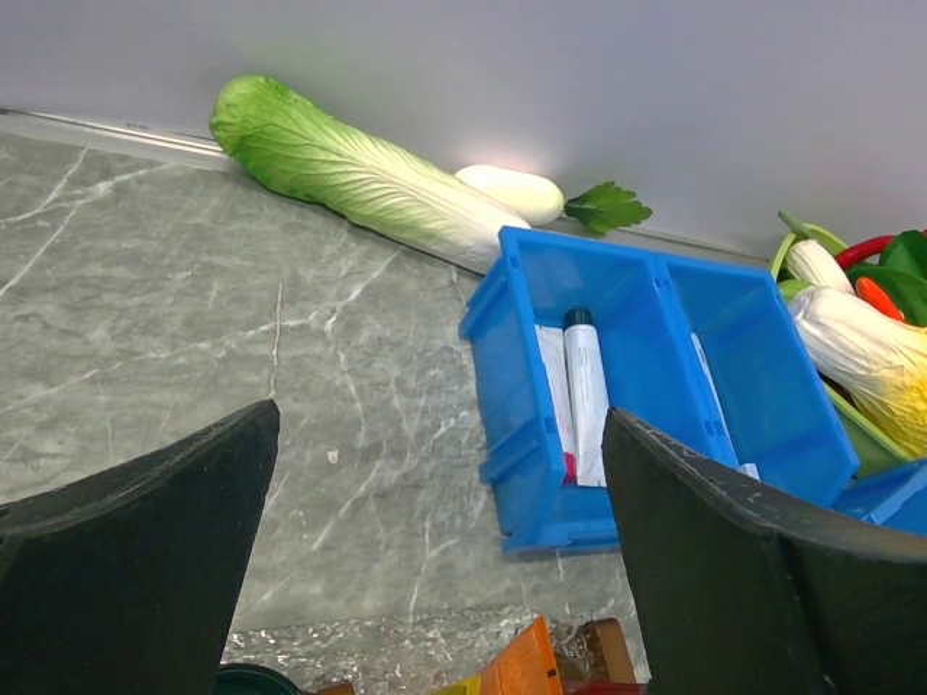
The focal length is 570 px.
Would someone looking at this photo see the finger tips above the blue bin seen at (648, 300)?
no
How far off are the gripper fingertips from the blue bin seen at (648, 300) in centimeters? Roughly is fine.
39 cm
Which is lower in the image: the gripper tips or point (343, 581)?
point (343, 581)
